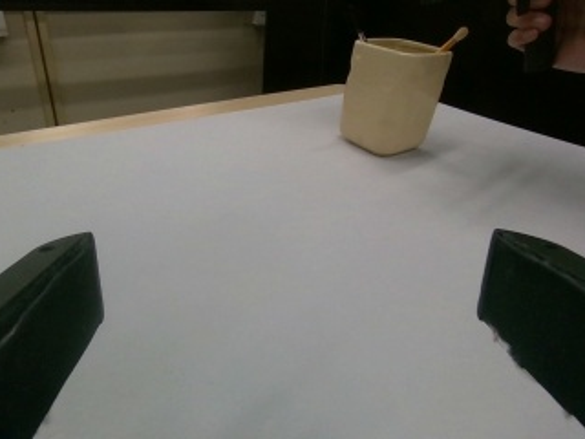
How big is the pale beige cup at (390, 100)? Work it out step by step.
Real size ~ 13.9 cm
Edge pixels: (377, 154), (405, 40)
Apparent size = sqrt((405 - 377)**2 + (154 - 40)**2) = 117 px
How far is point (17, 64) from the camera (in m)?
1.276
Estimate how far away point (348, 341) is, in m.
0.223
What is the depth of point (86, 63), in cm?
141.9
